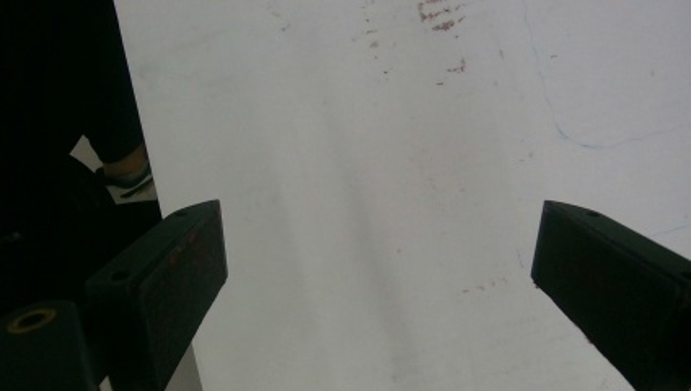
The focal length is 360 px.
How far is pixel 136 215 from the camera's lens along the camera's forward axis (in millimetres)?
441

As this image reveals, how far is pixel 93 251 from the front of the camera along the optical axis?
1.416ft

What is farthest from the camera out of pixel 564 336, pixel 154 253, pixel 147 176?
pixel 147 176

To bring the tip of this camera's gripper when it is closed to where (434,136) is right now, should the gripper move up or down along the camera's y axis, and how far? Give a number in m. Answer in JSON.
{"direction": "up", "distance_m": 0.050}

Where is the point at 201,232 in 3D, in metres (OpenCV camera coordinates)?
(-0.034, 0.009, 0.085)

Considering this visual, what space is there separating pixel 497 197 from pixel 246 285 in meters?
0.197

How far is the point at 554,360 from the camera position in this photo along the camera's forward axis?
25.9 cm

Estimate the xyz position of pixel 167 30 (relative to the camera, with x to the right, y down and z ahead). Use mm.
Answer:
(-135, -125, 267)

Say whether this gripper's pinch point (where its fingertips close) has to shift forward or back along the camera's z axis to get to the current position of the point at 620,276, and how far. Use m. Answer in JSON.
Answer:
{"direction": "back", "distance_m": 0.043}

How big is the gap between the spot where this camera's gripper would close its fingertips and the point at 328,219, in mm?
152

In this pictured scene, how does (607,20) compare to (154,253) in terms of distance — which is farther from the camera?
(607,20)

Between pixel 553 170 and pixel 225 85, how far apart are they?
0.831ft

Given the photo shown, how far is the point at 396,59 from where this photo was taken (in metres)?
0.266

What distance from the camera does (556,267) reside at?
0.292 ft

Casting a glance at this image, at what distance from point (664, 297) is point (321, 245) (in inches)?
8.44

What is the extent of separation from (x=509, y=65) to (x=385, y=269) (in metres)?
0.179

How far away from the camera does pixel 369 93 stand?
10.43 inches

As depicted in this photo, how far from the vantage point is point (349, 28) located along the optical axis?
26.6cm

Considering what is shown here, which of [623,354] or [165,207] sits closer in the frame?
[623,354]

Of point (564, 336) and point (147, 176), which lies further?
point (147, 176)

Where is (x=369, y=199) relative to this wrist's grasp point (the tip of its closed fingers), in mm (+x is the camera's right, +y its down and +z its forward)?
(9, -3, 150)

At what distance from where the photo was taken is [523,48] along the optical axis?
0.266m

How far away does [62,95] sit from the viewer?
421 mm

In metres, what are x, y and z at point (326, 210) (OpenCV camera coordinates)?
(-0.013, 0.012, 0.262)

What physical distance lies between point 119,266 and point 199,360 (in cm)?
23.2

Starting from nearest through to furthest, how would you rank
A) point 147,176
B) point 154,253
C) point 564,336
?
point 154,253 < point 564,336 < point 147,176

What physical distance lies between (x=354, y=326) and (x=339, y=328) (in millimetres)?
11
